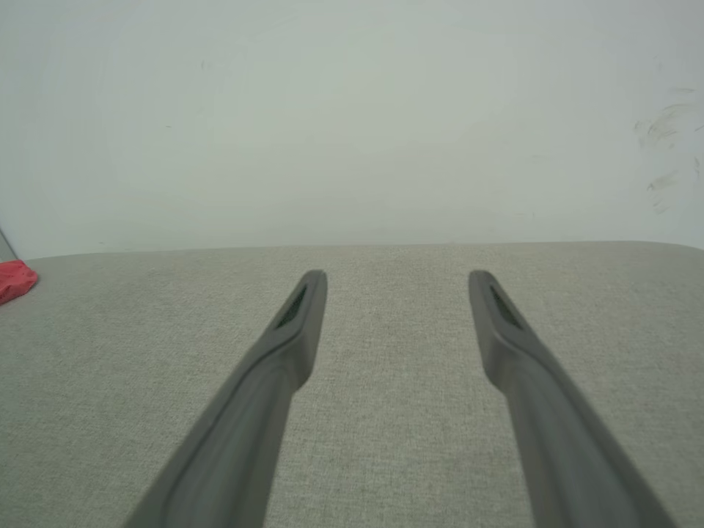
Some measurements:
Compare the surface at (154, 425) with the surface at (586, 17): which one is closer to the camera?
The surface at (154, 425)
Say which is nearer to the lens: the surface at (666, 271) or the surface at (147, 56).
The surface at (666, 271)
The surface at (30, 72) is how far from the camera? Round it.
69 centimeters
